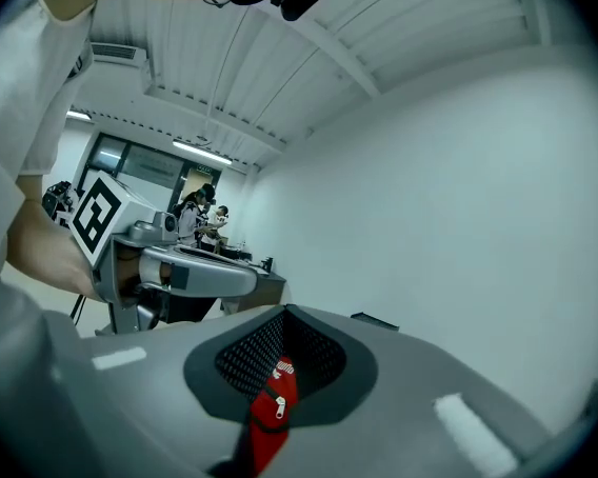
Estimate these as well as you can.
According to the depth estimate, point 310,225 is one hundred sixty-three centimetres from the camera.
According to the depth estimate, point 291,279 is one hundred sixty-eight centimetres from the camera.
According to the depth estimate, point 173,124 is two hundred fourteen centimetres from the camera.
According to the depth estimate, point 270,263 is two hundred four centimetres from the camera.
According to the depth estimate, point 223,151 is three hundred twelve centimetres from the camera.
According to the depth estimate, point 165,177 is two hundred ninety-seven centimetres from the camera.
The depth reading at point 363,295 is one hundred two centimetres.
